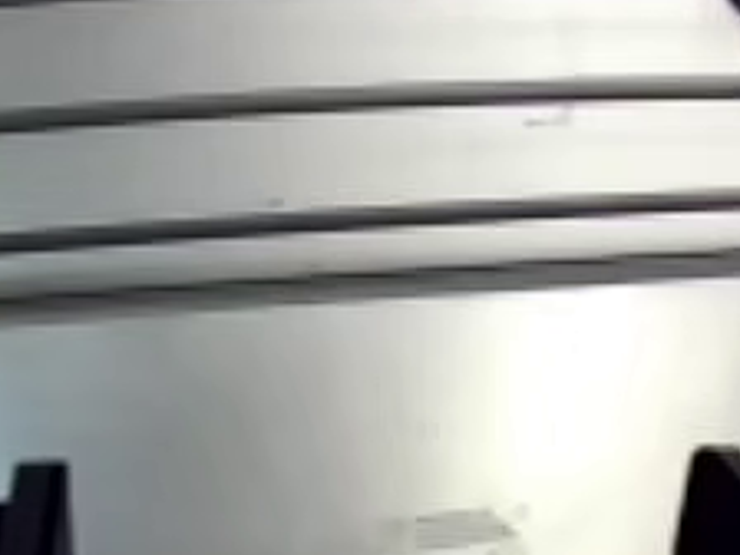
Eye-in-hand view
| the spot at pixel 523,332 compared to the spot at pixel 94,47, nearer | The spot at pixel 94,47 |
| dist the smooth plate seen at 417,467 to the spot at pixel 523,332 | 3.0 inches |
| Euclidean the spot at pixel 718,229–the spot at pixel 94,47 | 10.9 inches |
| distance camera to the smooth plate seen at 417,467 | 21.7 inches |
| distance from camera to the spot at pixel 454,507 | 22.2 inches |
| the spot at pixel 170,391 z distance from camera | 20.2 inches |
